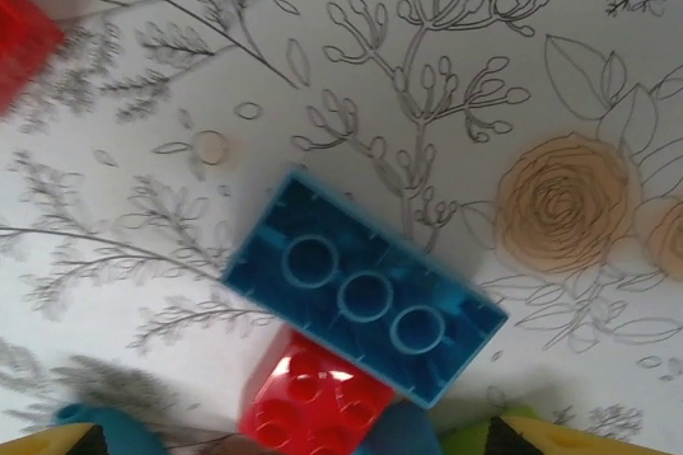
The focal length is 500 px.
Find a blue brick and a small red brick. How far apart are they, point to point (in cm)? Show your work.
Blue brick: at (364, 300), depth ≈ 12.2 cm
Small red brick: at (313, 414), depth ≈ 13.2 cm
Difference across the image ≈ 3.3 cm
Depth difference = 13.2 - 12.2 = 1.0 cm
Distance = √(difference across the image² + depth difference²) = √(3.3² + 1.0²) = 3.4 cm
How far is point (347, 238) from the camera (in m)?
0.12
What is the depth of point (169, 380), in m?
0.15
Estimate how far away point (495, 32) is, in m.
0.12
